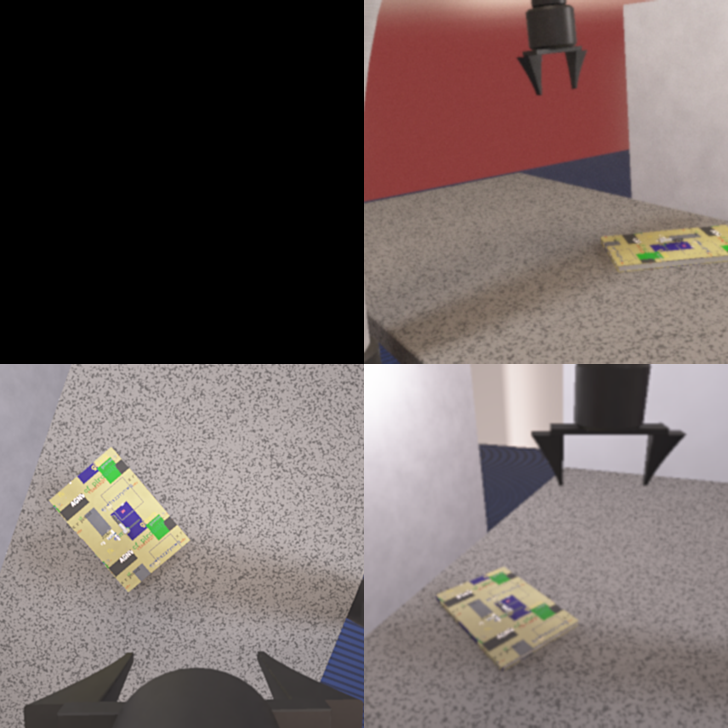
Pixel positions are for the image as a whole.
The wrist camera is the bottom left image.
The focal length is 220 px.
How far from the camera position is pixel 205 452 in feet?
1.167

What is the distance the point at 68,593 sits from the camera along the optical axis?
379 millimetres

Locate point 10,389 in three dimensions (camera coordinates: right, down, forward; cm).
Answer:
(-47.5, -43.6, 66.9)

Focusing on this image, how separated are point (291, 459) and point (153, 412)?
23.2cm

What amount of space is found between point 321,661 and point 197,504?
0.336 metres

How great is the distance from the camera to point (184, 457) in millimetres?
358

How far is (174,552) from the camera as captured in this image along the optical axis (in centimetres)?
35.5

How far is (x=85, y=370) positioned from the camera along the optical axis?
0.365 m

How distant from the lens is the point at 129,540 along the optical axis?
360 mm

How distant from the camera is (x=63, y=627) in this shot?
38.1 cm

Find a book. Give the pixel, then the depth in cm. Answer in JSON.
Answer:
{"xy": [132, 509], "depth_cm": 35.8}

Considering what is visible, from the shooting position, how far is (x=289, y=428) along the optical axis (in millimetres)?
345

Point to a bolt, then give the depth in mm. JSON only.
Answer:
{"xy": [121, 525], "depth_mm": 352}

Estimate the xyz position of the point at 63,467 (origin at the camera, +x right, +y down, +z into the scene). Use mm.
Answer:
(-187, -125, 372)

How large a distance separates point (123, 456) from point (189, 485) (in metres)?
0.115
